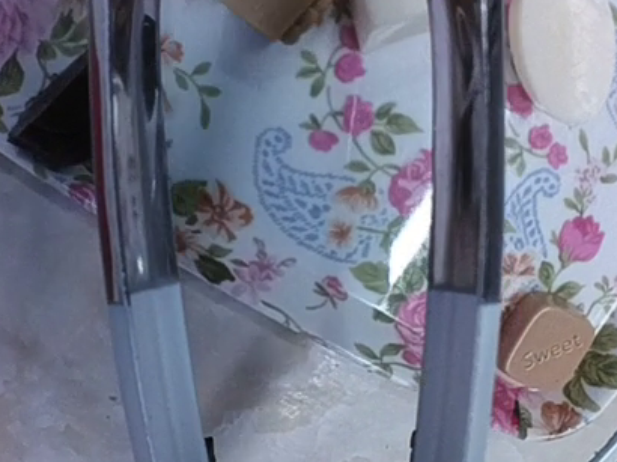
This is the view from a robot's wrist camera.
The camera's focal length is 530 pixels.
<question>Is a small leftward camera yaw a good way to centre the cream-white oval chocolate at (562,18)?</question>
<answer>no</answer>
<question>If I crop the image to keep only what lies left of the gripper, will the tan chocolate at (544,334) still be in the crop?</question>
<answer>no</answer>
